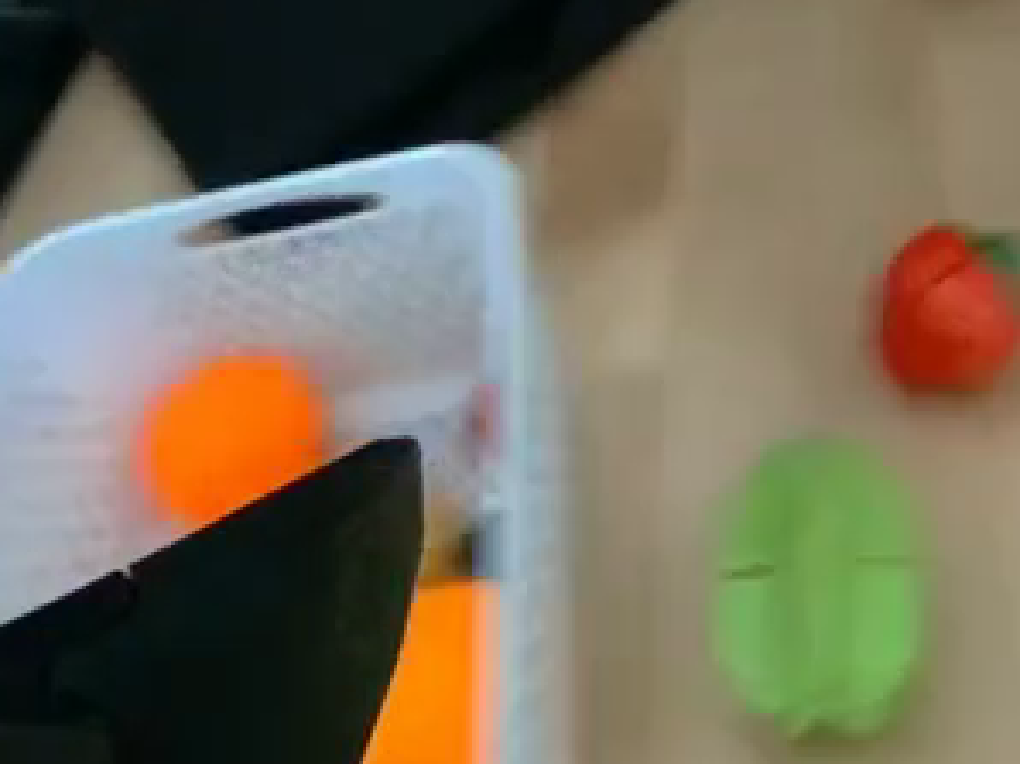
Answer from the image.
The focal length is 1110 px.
Is the green pod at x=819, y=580 narrow enough for a parallel gripper with a 1.9 centimetres stroke? Yes or no? -> no
Camera directions only: what left/right, up/down and forward/back move takes the green pod at x=819, y=580 to the large strawberry at x=956, y=323? -> right 4.2 centimetres; up 5.6 centimetres; forward 4.6 centimetres
